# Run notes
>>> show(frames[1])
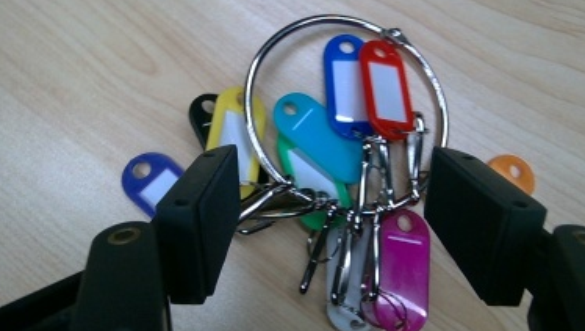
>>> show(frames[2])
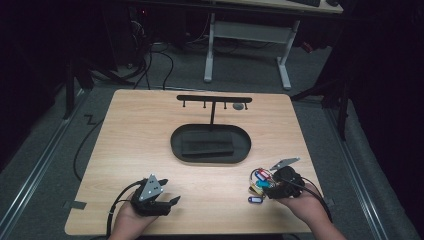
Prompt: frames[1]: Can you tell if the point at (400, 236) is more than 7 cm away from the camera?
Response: Yes

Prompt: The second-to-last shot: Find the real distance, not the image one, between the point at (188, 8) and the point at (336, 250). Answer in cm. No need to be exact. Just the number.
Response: 12

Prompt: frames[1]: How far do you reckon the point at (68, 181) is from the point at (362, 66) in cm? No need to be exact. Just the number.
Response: 13

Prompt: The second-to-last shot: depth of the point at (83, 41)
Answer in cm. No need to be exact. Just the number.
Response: 15

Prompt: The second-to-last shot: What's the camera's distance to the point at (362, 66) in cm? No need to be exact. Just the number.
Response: 14

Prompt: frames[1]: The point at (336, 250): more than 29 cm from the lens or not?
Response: No

